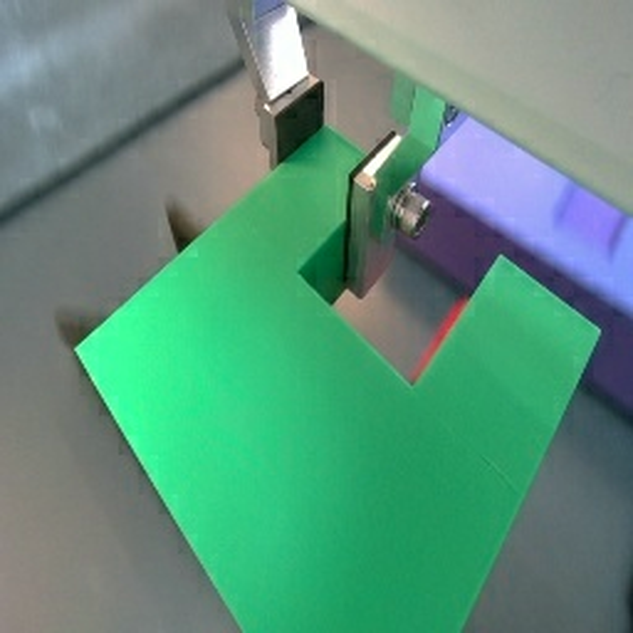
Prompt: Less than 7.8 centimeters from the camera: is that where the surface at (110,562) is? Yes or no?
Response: no

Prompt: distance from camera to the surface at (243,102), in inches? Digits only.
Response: 15.4

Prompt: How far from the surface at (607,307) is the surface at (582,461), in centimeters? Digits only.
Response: 6.6

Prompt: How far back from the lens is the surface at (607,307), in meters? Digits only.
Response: 0.205

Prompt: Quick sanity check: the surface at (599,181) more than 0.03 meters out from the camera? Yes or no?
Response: yes

